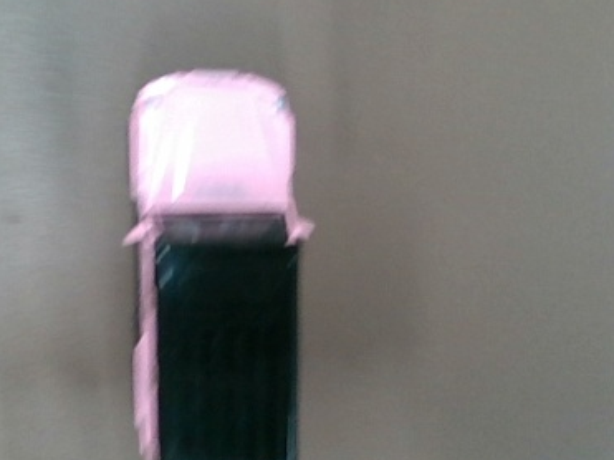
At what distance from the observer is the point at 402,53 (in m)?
0.22

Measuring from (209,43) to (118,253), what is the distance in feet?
0.24

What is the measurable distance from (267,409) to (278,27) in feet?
0.39

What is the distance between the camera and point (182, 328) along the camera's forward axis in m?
0.16

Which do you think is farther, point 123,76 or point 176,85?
point 123,76

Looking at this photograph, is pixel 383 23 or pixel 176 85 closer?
pixel 176 85

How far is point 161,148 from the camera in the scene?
0.17 metres

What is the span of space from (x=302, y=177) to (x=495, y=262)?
7.8 centimetres

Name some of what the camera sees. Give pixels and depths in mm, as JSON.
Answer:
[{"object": "pink jeep toy", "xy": [214, 285], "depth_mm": 164}]

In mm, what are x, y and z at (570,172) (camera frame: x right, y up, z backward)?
(94, 20, -242)

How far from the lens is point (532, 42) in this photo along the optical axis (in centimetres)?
23.2

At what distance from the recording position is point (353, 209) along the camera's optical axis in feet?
0.73

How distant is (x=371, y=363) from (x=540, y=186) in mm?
87

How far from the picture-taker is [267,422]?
0.17 metres

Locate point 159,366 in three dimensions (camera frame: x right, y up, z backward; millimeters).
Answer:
(-38, -35, -162)

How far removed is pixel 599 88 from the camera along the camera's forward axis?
0.24m

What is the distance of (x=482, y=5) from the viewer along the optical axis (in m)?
0.23
